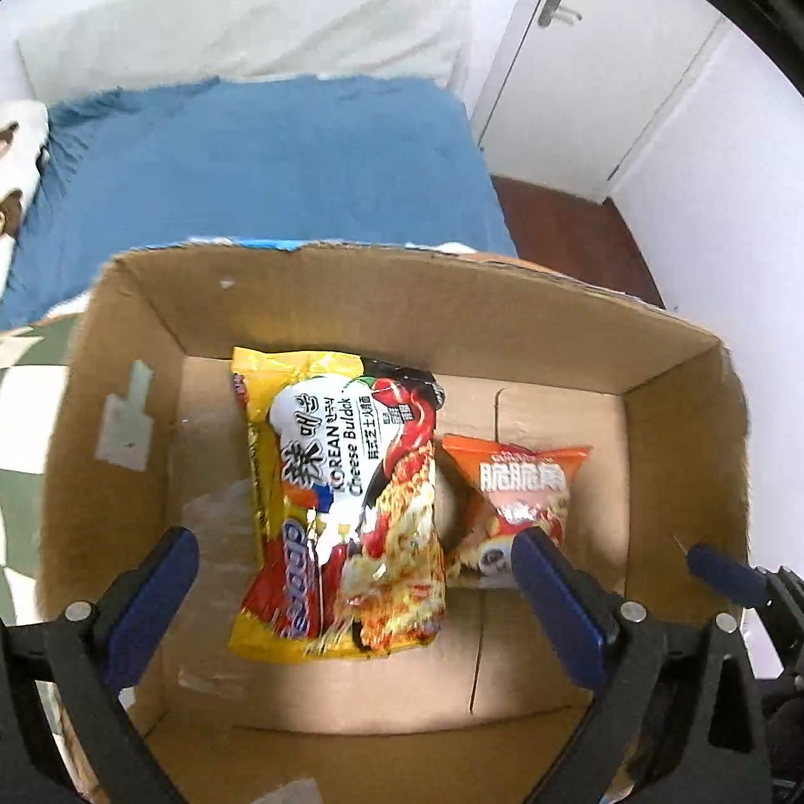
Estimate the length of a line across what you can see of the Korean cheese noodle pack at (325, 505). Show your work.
True size ≈ 9.7 cm
Opposite edges: (255, 505), (433, 506)
Size in pixels = √((433 − 255)² + (506 − 505)²) = 178 px
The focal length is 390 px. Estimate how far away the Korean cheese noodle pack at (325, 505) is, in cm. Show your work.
Distance = focal length × true size ÷ size in pixels = 390 × 9.7 ÷ 178 = 21.3 cm
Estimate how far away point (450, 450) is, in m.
0.21
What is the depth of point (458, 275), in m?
0.16
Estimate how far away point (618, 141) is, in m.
1.12
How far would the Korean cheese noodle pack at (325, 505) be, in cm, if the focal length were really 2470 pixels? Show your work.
Distance = focal length × true size ÷ size in pixels = 2470 × 9.7 ÷ 178 = 134.6 cm
